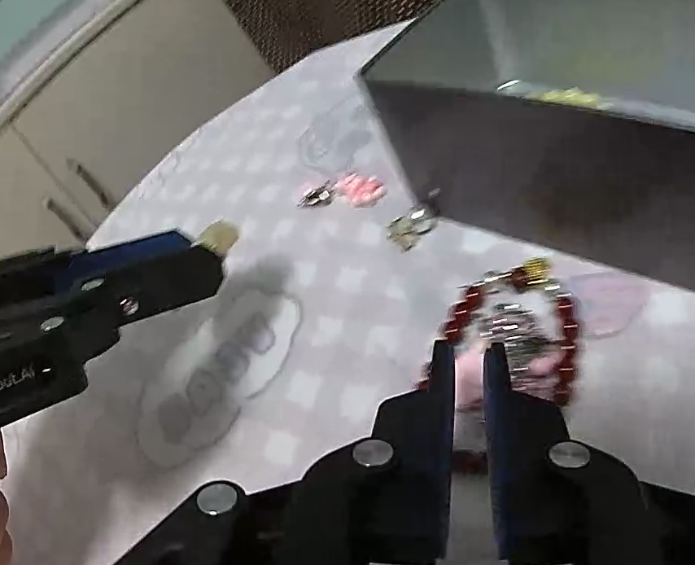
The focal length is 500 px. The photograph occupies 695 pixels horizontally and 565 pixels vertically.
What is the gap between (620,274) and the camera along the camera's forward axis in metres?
0.15

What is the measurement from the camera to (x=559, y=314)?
0.15 meters

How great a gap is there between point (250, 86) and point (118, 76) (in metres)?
0.28

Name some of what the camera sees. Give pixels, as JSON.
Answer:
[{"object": "bracelet", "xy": [565, 330]}]

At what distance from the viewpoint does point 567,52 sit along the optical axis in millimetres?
193

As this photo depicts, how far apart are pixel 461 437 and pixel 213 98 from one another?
2.823 feet

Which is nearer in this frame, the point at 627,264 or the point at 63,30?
the point at 627,264

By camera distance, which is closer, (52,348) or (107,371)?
(52,348)

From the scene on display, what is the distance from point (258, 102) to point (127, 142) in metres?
0.53

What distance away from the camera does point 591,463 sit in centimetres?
7.2

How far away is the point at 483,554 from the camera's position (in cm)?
12.5

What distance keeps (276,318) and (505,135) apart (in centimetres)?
12.1

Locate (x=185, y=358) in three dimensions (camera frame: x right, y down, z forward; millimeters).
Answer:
(-75, 35, 221)

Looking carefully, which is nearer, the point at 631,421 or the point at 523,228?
the point at 631,421

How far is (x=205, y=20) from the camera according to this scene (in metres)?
0.80

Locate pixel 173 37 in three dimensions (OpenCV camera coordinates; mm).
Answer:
(-322, -403, 762)

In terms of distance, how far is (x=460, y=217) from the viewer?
19.2 centimetres

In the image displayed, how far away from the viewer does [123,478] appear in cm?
19.7
